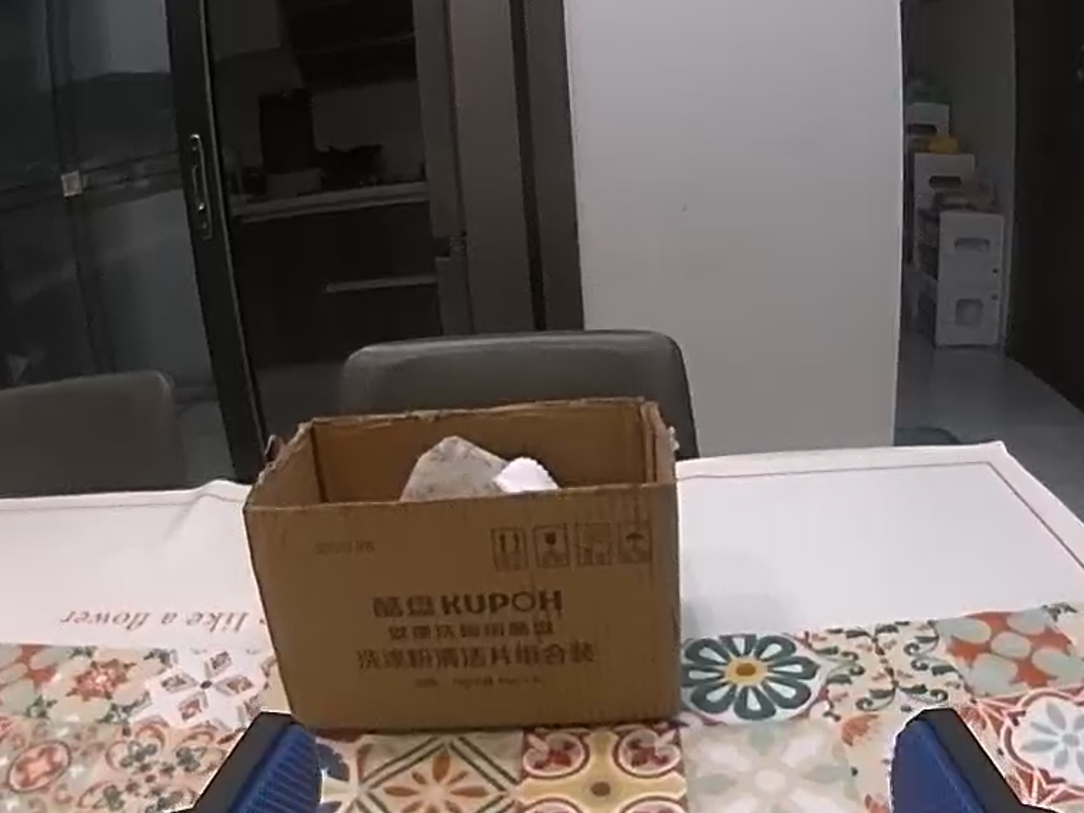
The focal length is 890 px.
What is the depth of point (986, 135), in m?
3.429
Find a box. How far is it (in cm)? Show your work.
Pixel: (465, 609)
Edge pixels: (257, 575), (677, 559)
Apparent size = sqrt((677 - 257)^2 + (575 - 559)^2) = 420 px
Real size ≈ 22.7 cm
Depth = focal length * real size / apparent size = 890 * 22.7 / 420 = 48.1 cm
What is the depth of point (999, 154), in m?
3.363
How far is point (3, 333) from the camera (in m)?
1.750
